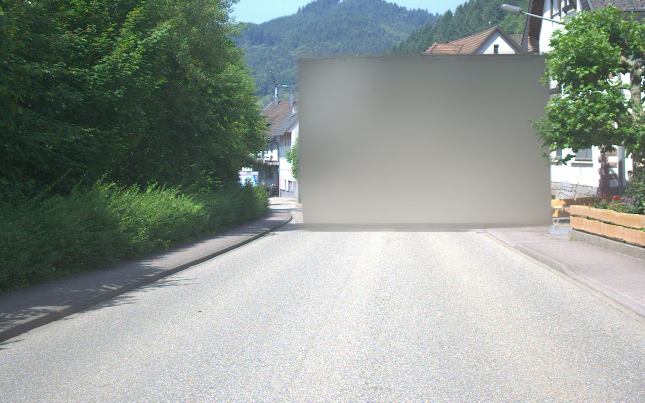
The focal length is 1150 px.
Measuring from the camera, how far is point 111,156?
103ft

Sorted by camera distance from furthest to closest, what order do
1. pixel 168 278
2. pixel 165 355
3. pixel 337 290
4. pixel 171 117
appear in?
1. pixel 171 117
2. pixel 168 278
3. pixel 337 290
4. pixel 165 355

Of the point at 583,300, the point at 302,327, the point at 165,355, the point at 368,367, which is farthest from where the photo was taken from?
the point at 583,300

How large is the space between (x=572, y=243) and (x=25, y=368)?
57.5 feet

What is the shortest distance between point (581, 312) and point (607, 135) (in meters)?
19.8

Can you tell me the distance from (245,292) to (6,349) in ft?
18.5

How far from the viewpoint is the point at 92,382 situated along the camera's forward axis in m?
9.57

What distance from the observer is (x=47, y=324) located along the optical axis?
44.8ft

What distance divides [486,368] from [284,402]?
90.4 inches

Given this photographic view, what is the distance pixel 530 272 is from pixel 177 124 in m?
20.5

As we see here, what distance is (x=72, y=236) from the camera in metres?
18.8

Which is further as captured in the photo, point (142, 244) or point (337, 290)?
point (142, 244)

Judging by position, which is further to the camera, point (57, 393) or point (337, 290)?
point (337, 290)

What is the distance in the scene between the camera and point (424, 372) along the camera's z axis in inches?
378

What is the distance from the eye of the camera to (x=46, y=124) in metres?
26.0

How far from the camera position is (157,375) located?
9.76m

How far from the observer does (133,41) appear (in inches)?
1218

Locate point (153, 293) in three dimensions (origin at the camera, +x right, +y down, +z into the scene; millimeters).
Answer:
(-2609, 1490, 17964)

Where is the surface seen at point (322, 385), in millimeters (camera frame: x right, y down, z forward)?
(16, 1436, 8858)

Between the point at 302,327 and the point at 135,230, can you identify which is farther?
the point at 135,230

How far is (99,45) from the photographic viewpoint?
31.1 metres

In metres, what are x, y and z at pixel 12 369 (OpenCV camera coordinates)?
(-2.85, 1.58, 10.66)

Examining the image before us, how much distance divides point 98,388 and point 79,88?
2035cm
